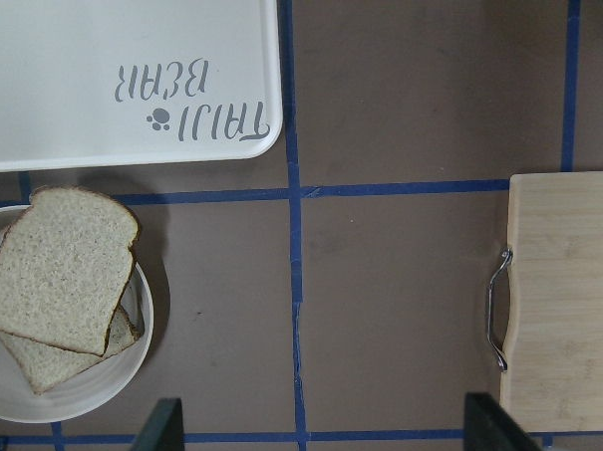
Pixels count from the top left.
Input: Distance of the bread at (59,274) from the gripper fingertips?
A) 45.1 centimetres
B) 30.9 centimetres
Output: B)
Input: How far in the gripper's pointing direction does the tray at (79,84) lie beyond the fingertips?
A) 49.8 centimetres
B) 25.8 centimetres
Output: B)
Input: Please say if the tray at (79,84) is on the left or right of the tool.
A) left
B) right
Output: A)
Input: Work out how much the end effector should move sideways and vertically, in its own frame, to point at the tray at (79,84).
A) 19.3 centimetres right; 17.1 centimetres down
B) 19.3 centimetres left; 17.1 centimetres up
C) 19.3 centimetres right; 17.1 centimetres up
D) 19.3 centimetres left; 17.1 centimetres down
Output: B)
